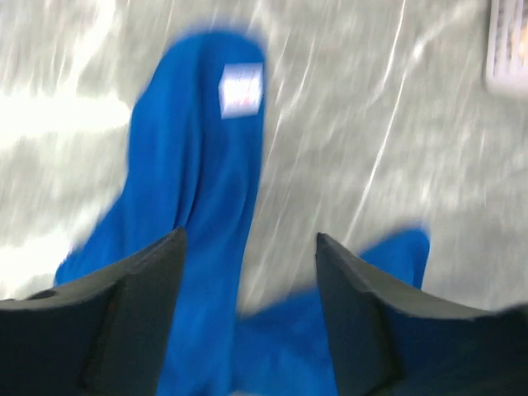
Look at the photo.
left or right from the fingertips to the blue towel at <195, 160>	Left.
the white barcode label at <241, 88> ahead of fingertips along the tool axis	5.9 in.
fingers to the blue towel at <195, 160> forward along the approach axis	3.6 in.
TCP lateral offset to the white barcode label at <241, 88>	Left: 0.5 in.
